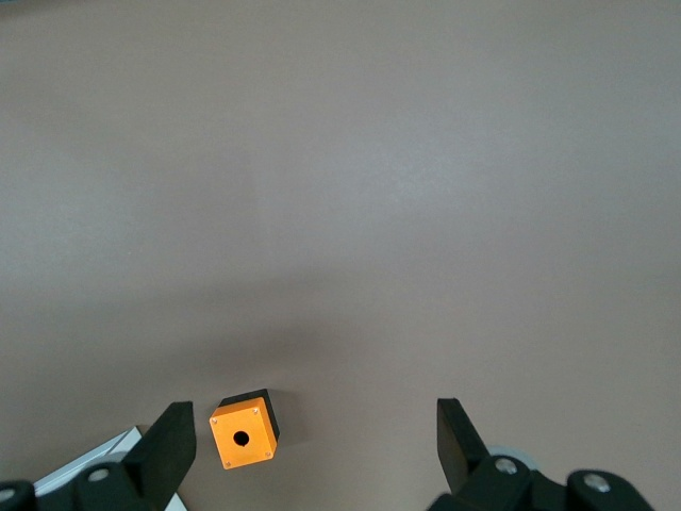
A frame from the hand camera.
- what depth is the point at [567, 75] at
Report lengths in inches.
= 22.5
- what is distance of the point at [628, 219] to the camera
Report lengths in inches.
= 23.3
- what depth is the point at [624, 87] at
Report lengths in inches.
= 22.5
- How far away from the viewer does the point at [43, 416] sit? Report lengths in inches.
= 24.5
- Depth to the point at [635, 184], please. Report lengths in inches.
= 23.1
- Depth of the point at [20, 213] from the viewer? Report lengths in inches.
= 23.4
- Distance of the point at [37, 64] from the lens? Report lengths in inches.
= 22.7
